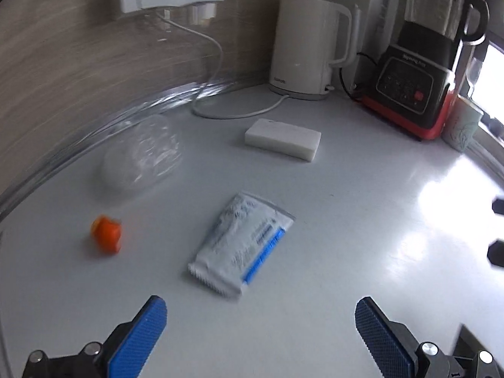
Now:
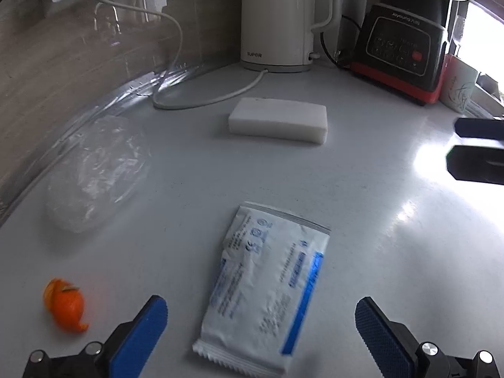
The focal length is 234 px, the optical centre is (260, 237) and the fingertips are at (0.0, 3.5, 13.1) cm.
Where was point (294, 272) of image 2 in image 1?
[261, 235]
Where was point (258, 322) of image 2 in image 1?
[232, 259]
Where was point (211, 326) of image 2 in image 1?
[202, 256]
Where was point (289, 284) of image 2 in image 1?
[257, 241]
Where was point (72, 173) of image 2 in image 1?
[127, 150]
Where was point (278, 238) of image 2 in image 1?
[257, 214]
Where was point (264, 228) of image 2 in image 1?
[250, 207]
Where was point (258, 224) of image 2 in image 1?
[246, 204]
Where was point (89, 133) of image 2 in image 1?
[142, 125]
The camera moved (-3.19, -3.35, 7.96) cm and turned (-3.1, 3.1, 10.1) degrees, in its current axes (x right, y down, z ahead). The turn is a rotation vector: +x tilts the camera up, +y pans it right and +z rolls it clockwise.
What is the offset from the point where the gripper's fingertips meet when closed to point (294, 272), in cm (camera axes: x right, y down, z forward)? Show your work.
Same point in image 1: (261, 235)
Lens distortion: small
With the camera's turn undone = (261, 235) rotated by (3.1, -3.1, -10.1) degrees = (247, 223)
Shift in y = 223 - 272 = -49 px
Pixels from centre = 223 - 237 = -14 px
Depth = (focal length * move down - pixels from centre * move ahead) / shift = (234 * (-3.35) - (-14) * 7.96) / (-49) = (-783.9 - (-111.44)) / (-49) = -672.46 / (-49) = 13.7 cm
Right of the camera = (x - centre x) * depth / focal length = (294 - 260) * 13.7 / 234 = 2.0 cm
Down from the camera = (y - centre y) * depth / focal length = (272 - 237) * 13.7 / 234 = 2.0 cm
Offset = (right, down, depth) - fingertips = (2.0, 2.0, 13.7) - (0.0, 3.5, 13.1) = (2.0, -1.5, 0.6) cm
Would closing now pinch that exact spot? maybe
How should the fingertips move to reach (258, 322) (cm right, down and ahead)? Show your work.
Same point in image 1: (232, 259)
Lens distortion: small
With the camera's turn undone = (232, 259) rotated by (3.1, -3.1, -10.1) degrees = (222, 252)
Shift in y = 252 - 322 = -70 px
Pixels from centre = 252 - 237 = 15 px
Depth = (focal length * move down - pixels from centre * move ahead) / shift = (234 * (-3.35) - 15 * 7.96) / (-70) = (-783.9 - 119.4) / (-70) = -903.3 / (-70) = 12.9 cm
Right of the camera ≈ -0.1 cm
Down from the camera ≈ 4.9 cm
Offset = (right, down, depth) - fingertips = (-0.1, 4.9, 12.9) - (0.0, 3.5, 13.1) = (-0.1, 1.4, -0.2) cm
Would closing now pinch that exact spot? maybe
